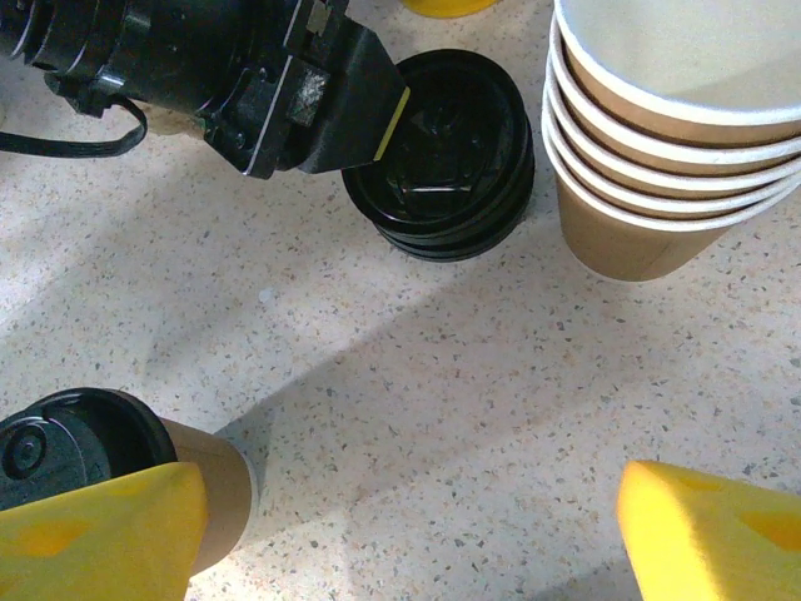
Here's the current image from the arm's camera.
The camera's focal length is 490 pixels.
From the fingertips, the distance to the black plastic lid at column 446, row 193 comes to 6.5 in.
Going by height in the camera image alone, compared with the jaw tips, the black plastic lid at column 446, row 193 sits higher.
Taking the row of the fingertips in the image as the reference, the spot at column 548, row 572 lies below it.
